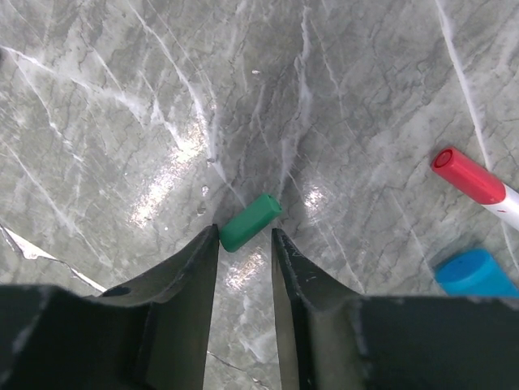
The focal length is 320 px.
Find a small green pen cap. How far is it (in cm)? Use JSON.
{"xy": [247, 223], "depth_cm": 14.3}
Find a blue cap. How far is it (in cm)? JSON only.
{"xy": [473, 272], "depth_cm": 14.2}
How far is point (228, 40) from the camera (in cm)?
12.4
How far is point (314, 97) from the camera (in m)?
0.13
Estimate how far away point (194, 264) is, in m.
0.10
